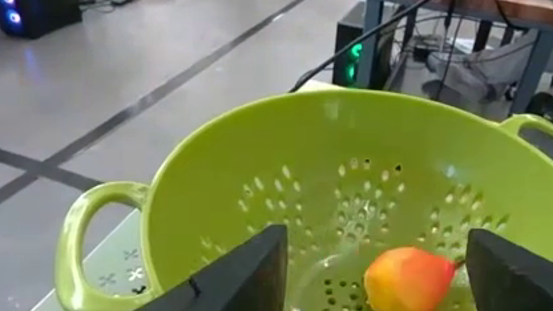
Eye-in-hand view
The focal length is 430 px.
How far is the green colander at (245,189) beyond where the jaws currently end, along the gripper axis, in centimetres? Leave out the unit.
7.4
Right or left: which way to slide the gripper toward the green colander at (245,189)?
left
